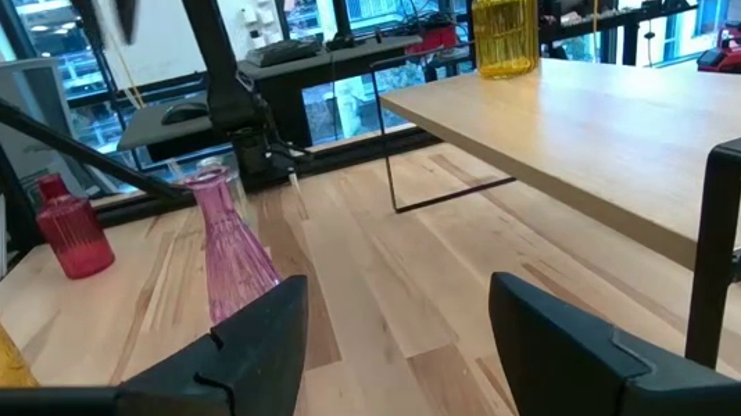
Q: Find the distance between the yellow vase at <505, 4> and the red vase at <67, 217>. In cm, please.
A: 53.6 centimetres
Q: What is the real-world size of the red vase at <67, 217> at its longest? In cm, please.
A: 12.9 centimetres
